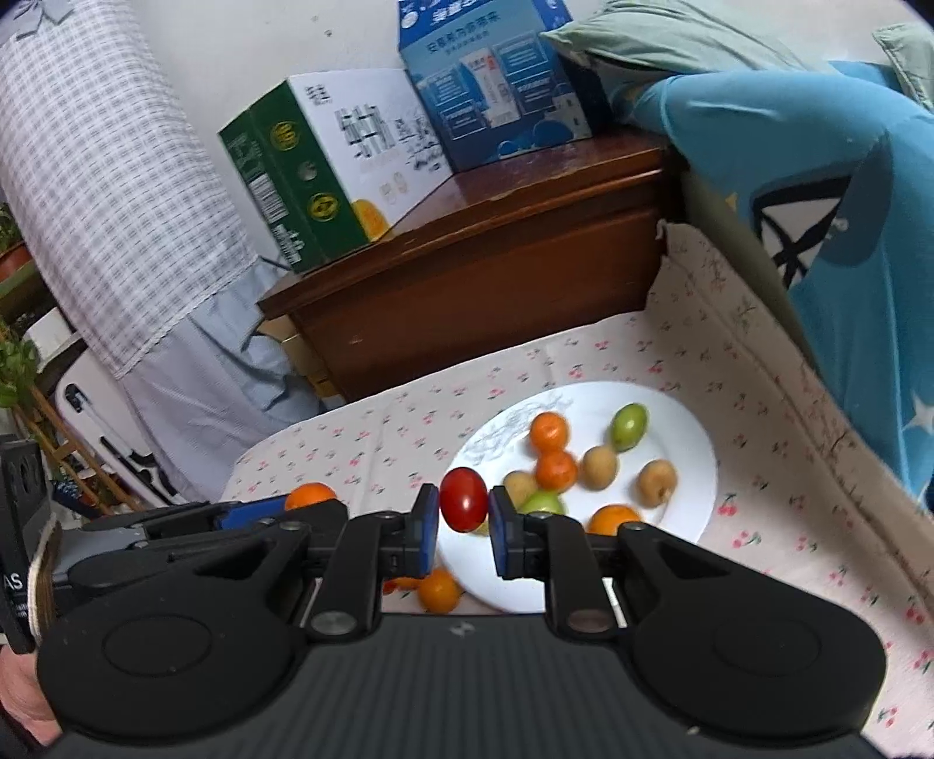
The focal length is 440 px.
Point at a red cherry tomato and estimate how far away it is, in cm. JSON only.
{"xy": [462, 488], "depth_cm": 14.3}
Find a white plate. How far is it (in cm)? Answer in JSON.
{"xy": [497, 449], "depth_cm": 35.6}
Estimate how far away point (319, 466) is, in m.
0.459
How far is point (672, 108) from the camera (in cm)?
27.8
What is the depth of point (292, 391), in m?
0.749
